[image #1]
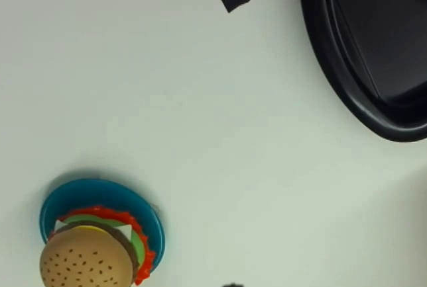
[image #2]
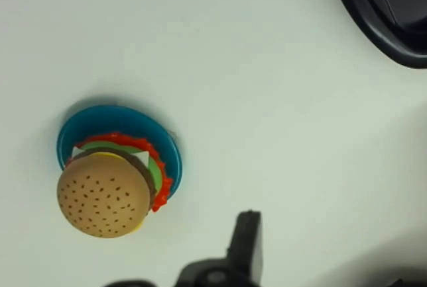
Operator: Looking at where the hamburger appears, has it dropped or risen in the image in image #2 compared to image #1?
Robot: risen
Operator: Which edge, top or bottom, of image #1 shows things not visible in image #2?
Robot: top
